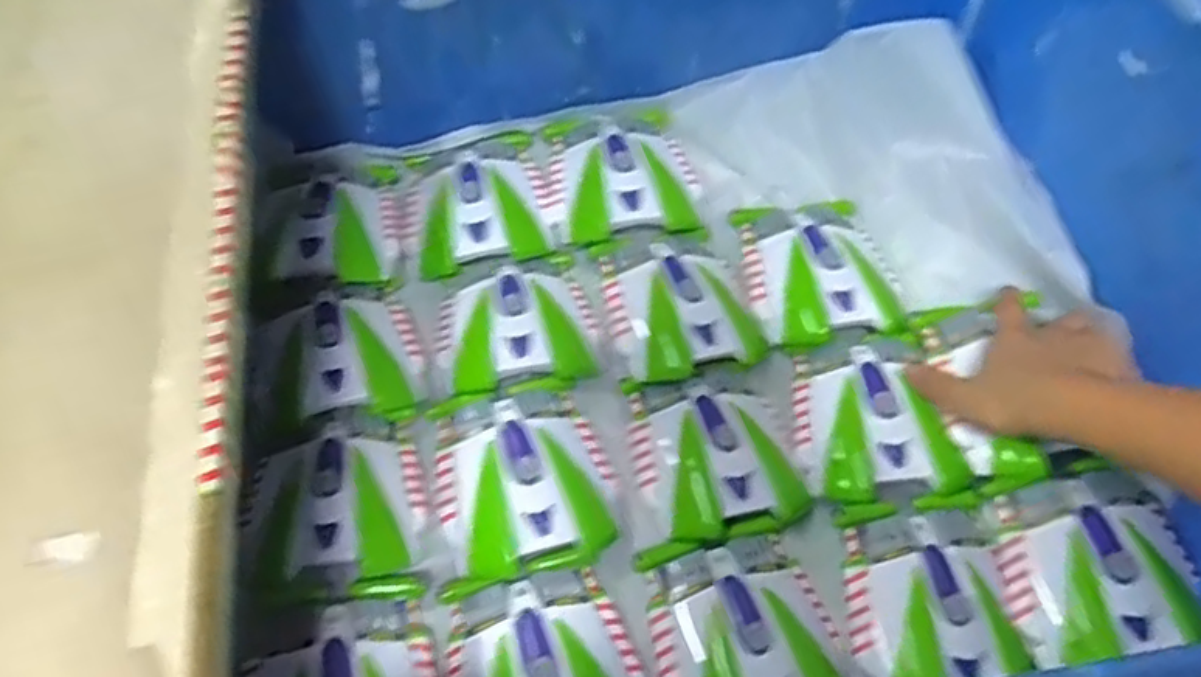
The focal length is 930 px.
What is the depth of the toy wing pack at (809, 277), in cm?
63.5
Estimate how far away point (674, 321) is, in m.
0.609
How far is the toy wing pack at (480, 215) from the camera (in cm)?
67.0
